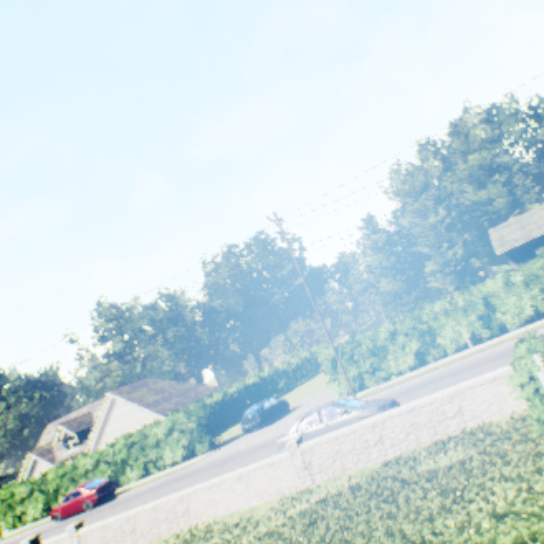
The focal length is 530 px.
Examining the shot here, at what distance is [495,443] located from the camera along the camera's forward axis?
1163 cm

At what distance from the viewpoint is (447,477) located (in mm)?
10110

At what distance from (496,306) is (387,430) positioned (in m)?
16.2

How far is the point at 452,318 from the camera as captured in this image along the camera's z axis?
97.1 ft

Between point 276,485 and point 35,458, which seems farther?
point 35,458

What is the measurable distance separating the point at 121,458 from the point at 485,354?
28483 millimetres

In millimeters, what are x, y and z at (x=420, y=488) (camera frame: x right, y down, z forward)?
(2865, 4093, 10080)

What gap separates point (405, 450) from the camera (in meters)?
15.3

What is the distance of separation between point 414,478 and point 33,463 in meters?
58.5

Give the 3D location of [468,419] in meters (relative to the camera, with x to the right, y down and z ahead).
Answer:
(5.47, 4.04, 14.40)

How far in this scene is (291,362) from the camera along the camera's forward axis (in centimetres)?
6840

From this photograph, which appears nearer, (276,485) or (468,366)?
(276,485)

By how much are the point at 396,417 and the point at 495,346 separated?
13.1 meters

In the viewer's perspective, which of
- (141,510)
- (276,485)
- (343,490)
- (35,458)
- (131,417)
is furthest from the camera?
(35,458)

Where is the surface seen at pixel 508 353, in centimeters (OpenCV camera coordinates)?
(1071, 364, 2317)

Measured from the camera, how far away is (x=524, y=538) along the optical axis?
236 inches

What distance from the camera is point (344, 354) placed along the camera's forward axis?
33.0 m

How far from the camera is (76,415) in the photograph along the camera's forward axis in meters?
63.2

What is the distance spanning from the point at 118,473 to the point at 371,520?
3574cm

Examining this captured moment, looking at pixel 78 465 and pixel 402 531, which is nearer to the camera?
pixel 402 531

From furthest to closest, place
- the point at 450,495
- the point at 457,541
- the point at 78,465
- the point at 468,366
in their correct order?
the point at 78,465
the point at 468,366
the point at 450,495
the point at 457,541

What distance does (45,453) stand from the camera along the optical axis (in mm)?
59524

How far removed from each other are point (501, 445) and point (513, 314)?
19.5m
